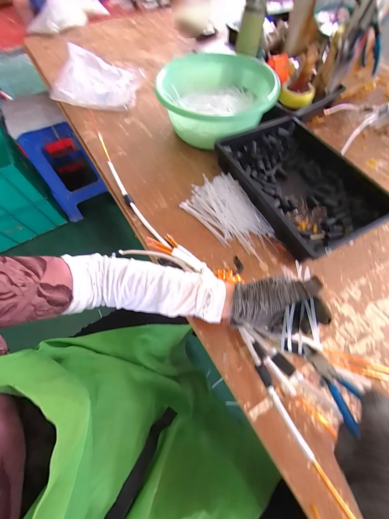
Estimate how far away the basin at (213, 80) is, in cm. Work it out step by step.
Edge pixels: (154, 90), (280, 90)
True span ≈ 35.1 cm
Span in the image = 280 − 154 = 126 px
Focal length ≈ 200 px
Distance from the camera = focal length × true span / span in the image = 200 × 35.1 / 126 = 55.7 cm
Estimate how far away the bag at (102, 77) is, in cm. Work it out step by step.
Edge pixels: (59, 72), (135, 98)
True span ≈ 26.0 cm
Span in the image = √((135 − 59)² + (98 − 72)²) = 80 px
Distance from the camera = focal length × true span / span in the image = 200 × 26.0 / 80 = 65.0 cm
